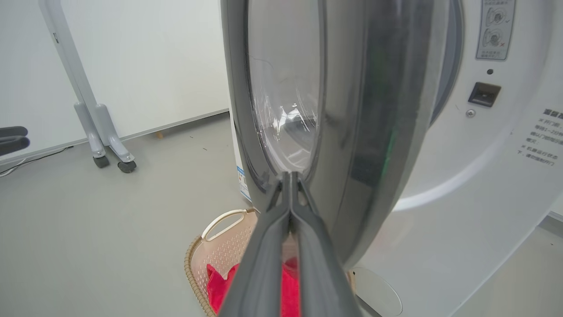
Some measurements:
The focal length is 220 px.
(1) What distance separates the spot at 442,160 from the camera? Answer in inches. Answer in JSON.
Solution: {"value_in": 9.7}
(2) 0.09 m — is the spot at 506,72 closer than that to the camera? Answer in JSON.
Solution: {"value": false}
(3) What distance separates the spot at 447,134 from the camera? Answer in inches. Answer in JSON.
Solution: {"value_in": 9.3}
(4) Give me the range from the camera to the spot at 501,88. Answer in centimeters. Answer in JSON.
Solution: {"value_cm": 18.4}
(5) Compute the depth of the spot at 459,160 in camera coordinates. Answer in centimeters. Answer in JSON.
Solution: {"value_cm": 23.2}
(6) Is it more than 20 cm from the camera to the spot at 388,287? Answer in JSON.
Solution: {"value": true}
